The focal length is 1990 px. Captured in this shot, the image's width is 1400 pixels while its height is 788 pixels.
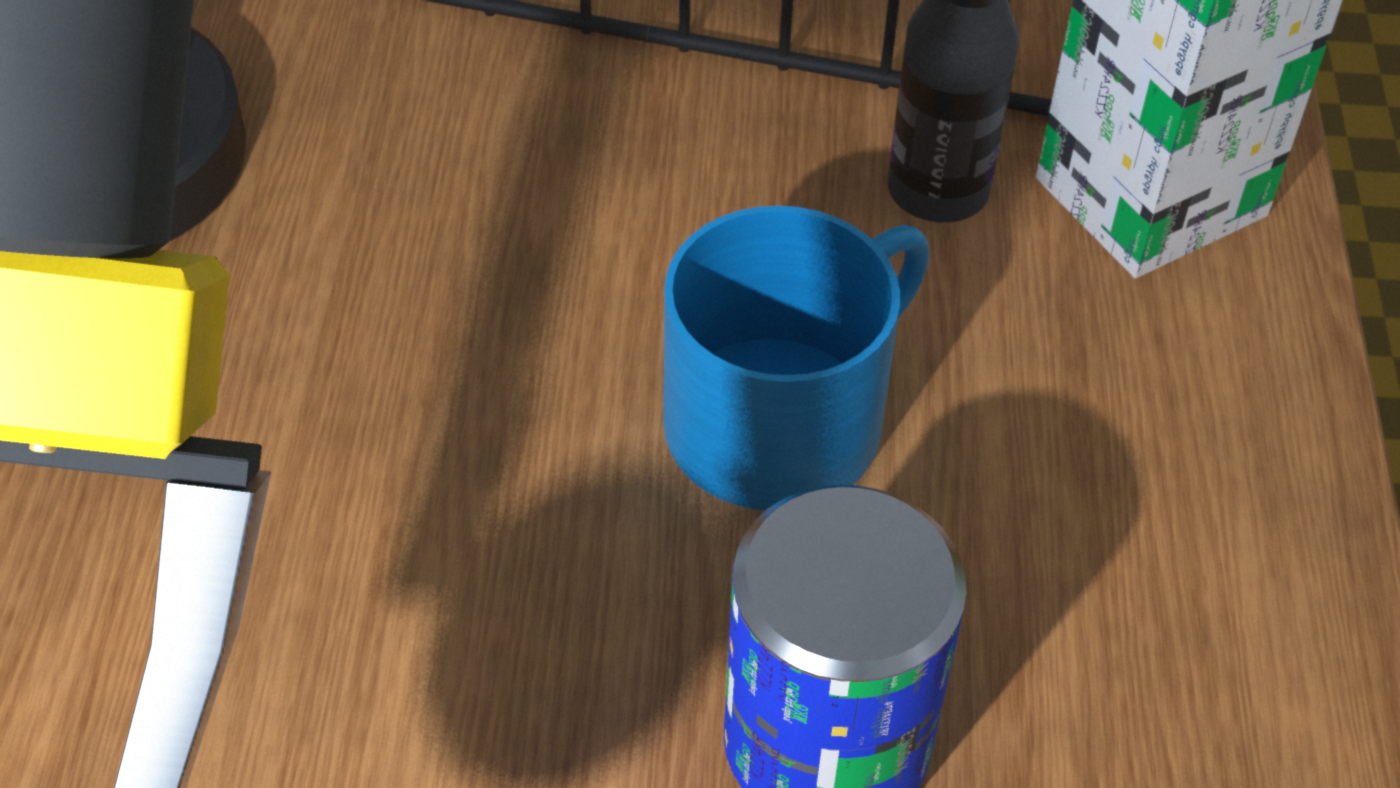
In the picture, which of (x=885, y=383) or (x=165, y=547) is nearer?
(x=165, y=547)

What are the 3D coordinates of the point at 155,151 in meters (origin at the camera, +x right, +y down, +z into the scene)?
(-0.104, -0.046, 0.380)

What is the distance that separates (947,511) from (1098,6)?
21.3 centimetres

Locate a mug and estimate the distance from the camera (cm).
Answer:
(782, 323), 81.8 cm

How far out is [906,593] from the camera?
2.041ft

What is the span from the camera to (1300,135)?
0.92 meters

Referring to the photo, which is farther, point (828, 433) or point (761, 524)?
point (828, 433)

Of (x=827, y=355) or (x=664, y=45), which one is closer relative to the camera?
(x=827, y=355)

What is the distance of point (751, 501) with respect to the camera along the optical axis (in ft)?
2.54

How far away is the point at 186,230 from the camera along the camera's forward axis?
0.86m

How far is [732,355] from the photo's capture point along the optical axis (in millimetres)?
820

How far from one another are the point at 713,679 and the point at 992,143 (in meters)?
0.27

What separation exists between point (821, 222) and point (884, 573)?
0.19m

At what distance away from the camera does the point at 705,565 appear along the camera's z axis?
2.492ft

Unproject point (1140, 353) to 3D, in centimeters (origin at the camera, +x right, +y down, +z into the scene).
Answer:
(18.4, -1.7, 83.1)

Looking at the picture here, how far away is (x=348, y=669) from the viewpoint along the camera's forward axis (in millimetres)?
728

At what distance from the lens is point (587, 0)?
3.064ft

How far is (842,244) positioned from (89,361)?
43.5cm
